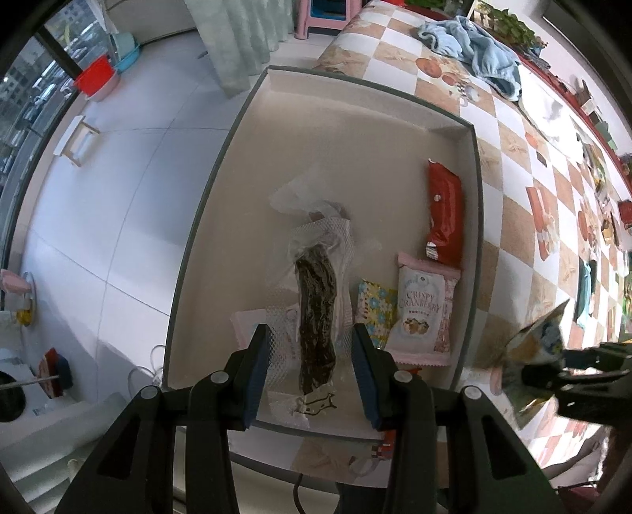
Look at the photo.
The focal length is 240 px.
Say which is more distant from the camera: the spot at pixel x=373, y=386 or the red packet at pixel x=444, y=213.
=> the red packet at pixel x=444, y=213
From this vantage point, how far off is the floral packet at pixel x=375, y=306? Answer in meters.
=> 0.170 m
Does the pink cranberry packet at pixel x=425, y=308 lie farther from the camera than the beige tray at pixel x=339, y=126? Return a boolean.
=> false
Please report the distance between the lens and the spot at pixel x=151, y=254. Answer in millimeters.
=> 761 mm
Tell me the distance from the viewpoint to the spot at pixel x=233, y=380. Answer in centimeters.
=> 7.4 cm
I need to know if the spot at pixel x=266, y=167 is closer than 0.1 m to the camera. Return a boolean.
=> false
